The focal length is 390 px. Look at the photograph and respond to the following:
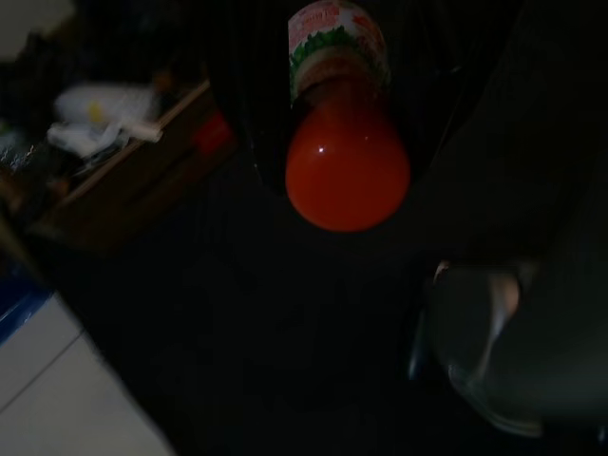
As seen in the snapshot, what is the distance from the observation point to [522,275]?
23.8 cm

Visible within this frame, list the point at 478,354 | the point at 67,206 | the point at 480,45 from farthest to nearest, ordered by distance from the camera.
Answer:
the point at 67,206 > the point at 478,354 > the point at 480,45

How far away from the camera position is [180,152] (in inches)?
18.07

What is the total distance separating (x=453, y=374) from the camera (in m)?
0.265

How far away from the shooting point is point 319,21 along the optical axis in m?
0.113

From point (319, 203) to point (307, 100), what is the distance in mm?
27

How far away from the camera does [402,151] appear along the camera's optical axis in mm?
78

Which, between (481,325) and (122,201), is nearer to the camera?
(481,325)

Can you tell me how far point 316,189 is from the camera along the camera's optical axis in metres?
0.077

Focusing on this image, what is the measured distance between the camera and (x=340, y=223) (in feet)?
0.269

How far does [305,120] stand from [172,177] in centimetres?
42.7

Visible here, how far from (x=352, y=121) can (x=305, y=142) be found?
0.010 meters

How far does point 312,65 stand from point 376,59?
0.020 metres

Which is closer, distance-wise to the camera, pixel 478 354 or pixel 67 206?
pixel 478 354

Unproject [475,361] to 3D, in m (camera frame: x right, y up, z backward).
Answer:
(0.110, -0.089, -0.247)

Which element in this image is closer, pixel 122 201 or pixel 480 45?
pixel 480 45

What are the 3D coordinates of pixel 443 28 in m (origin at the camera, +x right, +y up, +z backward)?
(0.024, 0.033, -0.065)

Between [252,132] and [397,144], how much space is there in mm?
29

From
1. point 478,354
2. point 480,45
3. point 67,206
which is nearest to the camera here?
point 480,45

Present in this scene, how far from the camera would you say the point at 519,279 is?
0.779 feet

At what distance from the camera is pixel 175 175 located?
18.76 inches

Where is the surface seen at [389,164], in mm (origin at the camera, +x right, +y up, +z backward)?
(17, 12, -76)
